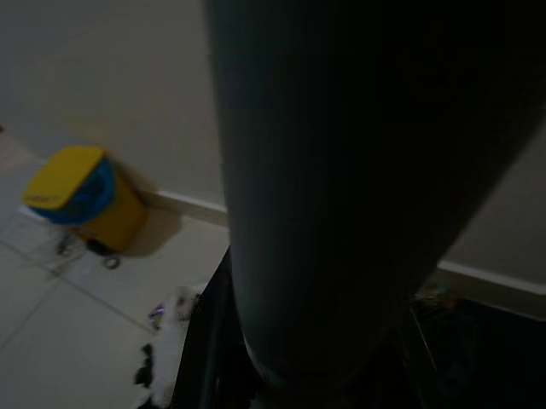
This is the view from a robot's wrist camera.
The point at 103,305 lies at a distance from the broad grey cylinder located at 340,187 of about 103.0 centimetres.
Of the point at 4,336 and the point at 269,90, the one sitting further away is the point at 4,336.
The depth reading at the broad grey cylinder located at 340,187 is 4.6 centimetres.
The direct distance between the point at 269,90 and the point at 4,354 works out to 120.0 centimetres.
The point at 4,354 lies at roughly 91.2 centimetres from the camera.
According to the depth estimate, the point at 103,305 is 92.1 centimetres from the camera.
